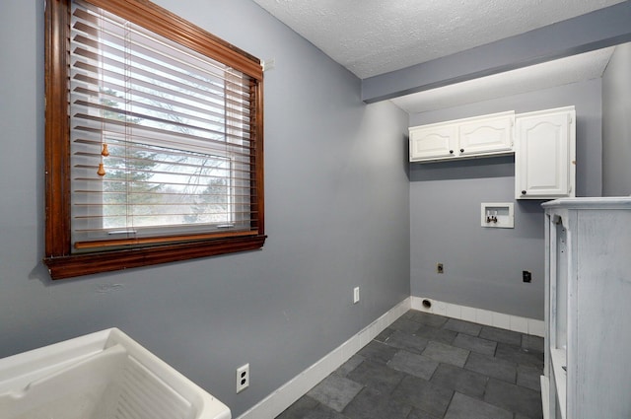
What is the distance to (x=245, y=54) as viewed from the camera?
163cm

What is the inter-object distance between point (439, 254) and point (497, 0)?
8.53 feet

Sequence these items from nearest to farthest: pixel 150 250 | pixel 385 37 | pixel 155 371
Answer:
pixel 155 371, pixel 150 250, pixel 385 37

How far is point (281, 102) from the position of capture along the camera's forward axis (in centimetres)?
189

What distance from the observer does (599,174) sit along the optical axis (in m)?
2.74

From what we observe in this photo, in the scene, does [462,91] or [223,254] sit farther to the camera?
[462,91]

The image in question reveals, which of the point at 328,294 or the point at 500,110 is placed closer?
the point at 328,294

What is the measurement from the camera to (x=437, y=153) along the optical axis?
3318 mm

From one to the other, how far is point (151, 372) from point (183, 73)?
1.22m

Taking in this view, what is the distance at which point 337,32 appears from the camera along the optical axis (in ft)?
6.51

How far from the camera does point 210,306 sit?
1.49m

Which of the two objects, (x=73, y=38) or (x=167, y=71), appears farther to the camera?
(x=167, y=71)

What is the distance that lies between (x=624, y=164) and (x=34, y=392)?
3231mm

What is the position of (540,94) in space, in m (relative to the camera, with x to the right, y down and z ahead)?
(2.25, -1.15, 3.00)

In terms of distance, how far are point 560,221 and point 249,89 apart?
1669mm

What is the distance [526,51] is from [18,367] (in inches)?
113

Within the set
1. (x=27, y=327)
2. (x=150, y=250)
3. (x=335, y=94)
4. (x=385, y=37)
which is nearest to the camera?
(x=27, y=327)

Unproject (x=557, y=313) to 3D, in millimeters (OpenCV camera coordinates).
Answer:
(1169, 500, 1450)

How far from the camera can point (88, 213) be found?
43.3 inches

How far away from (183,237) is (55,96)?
683 mm

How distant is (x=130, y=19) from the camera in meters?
1.17

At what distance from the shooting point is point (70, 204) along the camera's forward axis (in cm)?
104

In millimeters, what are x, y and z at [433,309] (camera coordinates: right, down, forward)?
(1409, 1191, 3590)
